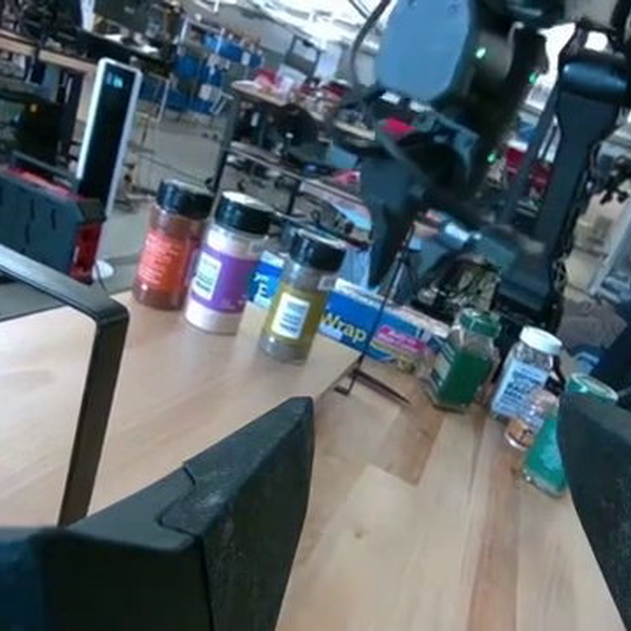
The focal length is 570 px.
### What is the depth value of the purple label? A rough figure will do. Answer in a sentence.
The estimated depth of the purple label from the camera is 455 millimeters.

### So how far away from us is the brown jar in this picture? A rough figure will do. Answer in a sentence.
In camera coordinates, the brown jar has a depth of 449 millimeters.

### I'd like the real length of the brown jar, please. A rough figure will do. Answer in a sentence.
End to end, the brown jar spans about 107 millimeters.

### How wide is the brown jar where the fingers would close on it? A rough figure will do. Answer in a sentence.
The brown jar measures 43 millimeters across.

### I'm curious how wide the purple label is. A rough figure will do. Answer in a sentence.
The breadth of the purple label is about 43 millimeters.

